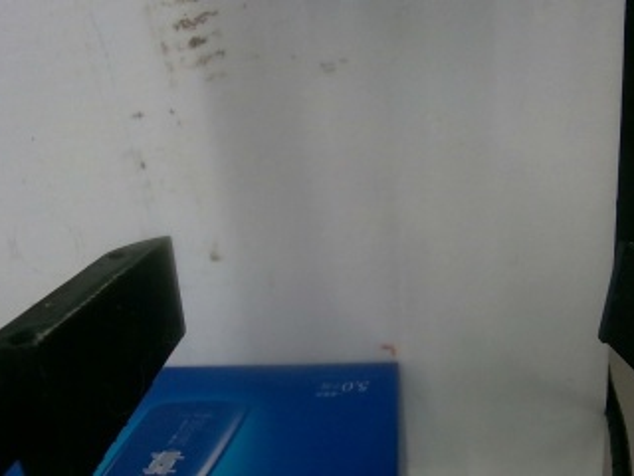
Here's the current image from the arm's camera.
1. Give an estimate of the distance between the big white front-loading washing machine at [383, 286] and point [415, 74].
I can't tell, because I don't see any big white front-loading washing machine.
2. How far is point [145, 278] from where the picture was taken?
0.085 m
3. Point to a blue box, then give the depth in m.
[323, 417], 0.254 m
